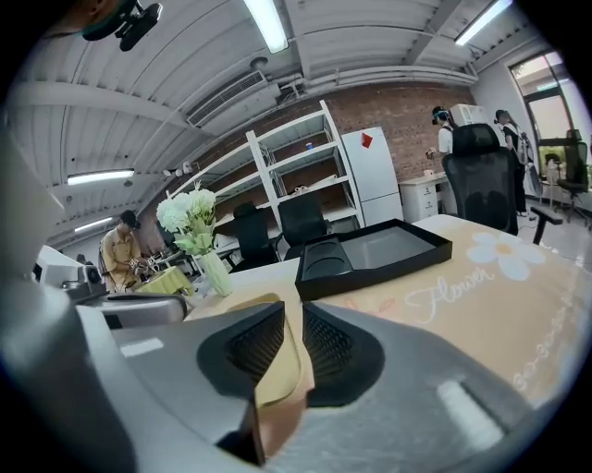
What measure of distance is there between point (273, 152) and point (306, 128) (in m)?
0.684

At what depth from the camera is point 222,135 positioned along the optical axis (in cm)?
200.9

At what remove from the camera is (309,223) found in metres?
1.431

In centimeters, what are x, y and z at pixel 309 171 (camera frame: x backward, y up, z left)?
(-207.3, 99.7, -23.5)

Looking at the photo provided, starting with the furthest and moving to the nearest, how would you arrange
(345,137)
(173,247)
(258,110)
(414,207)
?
(173,247), (258,110), (414,207), (345,137)

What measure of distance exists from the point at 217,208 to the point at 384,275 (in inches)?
117.68

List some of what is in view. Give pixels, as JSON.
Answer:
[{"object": "container", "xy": [283, 365]}]

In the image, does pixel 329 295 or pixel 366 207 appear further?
pixel 366 207

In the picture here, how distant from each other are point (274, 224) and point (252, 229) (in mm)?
615

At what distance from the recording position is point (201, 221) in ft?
0.950

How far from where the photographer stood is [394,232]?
1.141ft

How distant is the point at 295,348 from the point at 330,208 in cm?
213.4

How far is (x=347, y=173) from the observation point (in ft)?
4.704

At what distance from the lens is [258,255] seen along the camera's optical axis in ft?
5.428

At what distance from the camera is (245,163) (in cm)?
217.0

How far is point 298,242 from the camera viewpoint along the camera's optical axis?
1.526m

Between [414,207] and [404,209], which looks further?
[404,209]

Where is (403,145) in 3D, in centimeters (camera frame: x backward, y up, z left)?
(-165.4, 141.8, -173.2)
